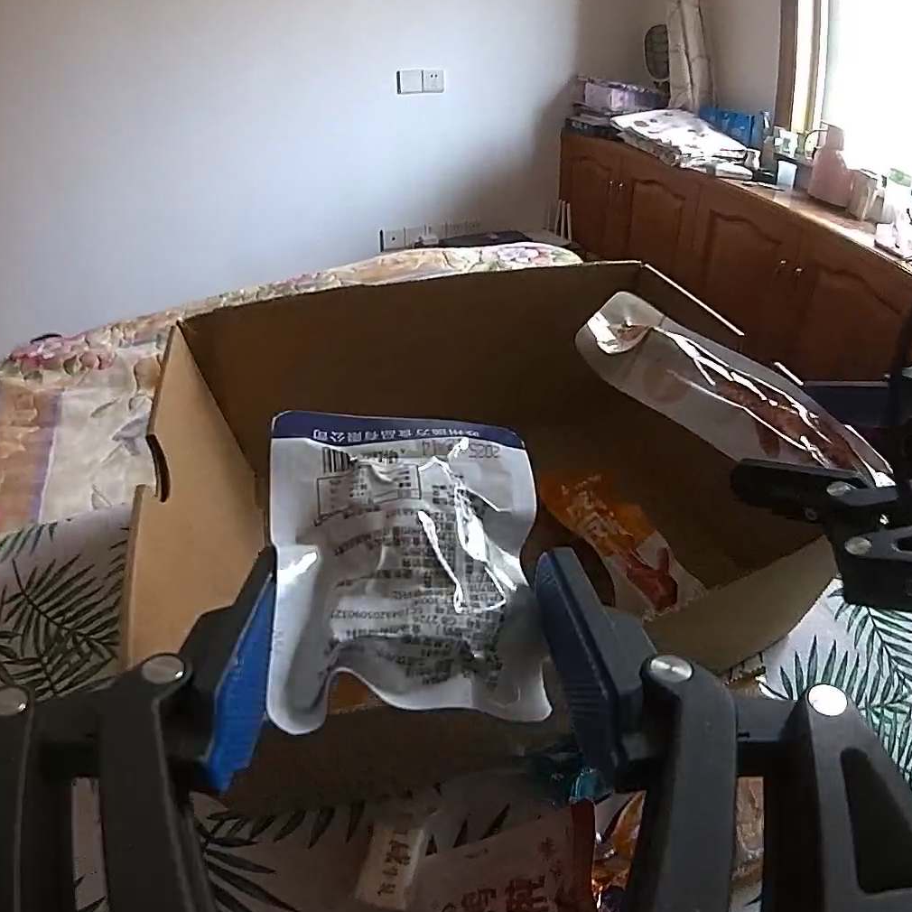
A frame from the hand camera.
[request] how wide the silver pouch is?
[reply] 5.2 centimeters
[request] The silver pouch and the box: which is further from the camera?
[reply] the box
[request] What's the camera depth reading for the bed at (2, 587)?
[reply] 27.7 centimeters
